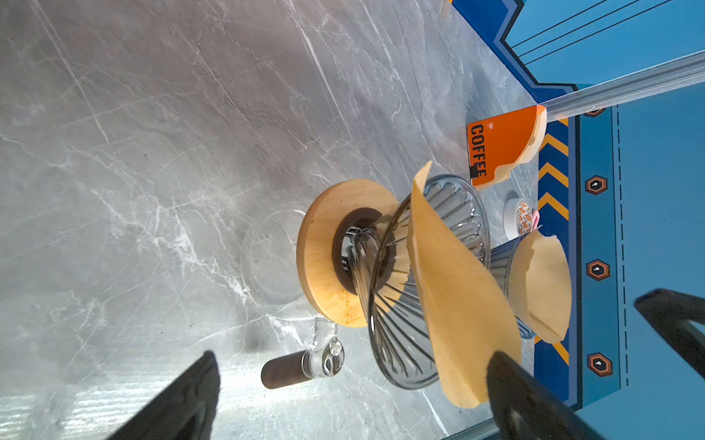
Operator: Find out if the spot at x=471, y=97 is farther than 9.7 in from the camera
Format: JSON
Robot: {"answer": true}
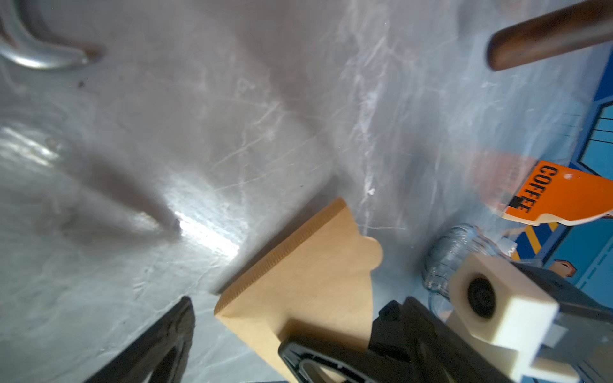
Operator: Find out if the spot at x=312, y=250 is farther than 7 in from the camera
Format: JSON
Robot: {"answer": false}
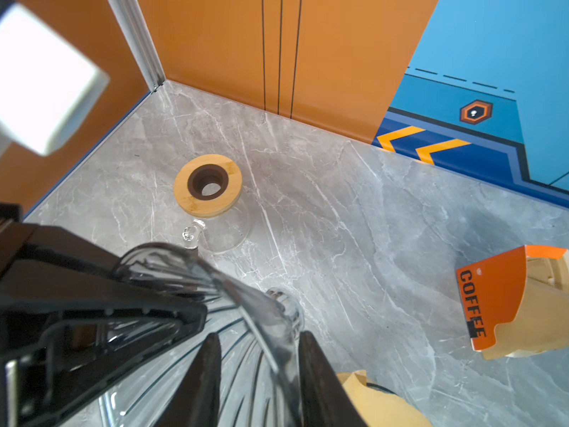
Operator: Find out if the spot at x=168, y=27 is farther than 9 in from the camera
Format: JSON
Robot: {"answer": true}
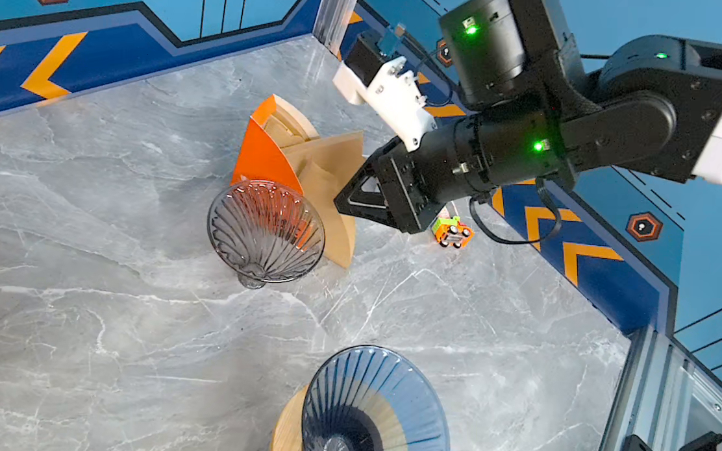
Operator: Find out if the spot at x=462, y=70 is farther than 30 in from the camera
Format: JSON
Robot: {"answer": false}
